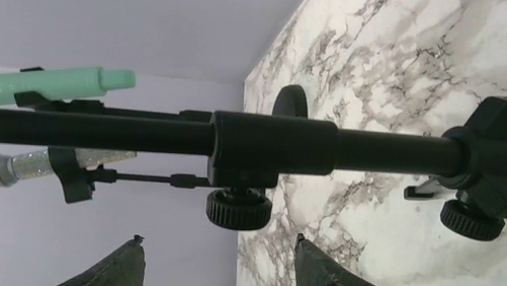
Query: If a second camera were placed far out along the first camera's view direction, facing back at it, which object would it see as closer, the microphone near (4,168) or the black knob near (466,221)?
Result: The microphone.
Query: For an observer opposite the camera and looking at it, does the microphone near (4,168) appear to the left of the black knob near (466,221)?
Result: No.
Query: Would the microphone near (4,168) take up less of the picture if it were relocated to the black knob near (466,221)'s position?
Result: No.
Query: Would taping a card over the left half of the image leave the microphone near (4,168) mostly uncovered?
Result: No.
